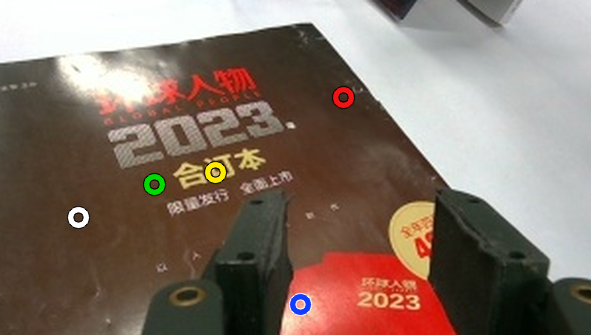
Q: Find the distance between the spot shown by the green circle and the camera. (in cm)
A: 18.3 cm
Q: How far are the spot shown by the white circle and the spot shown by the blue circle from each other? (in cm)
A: 9.0 cm
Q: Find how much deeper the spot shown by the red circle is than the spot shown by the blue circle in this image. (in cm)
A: 8.4 cm
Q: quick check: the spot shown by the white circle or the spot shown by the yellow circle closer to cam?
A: The spot shown by the white circle
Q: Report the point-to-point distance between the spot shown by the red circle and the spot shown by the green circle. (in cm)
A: 11.6 cm
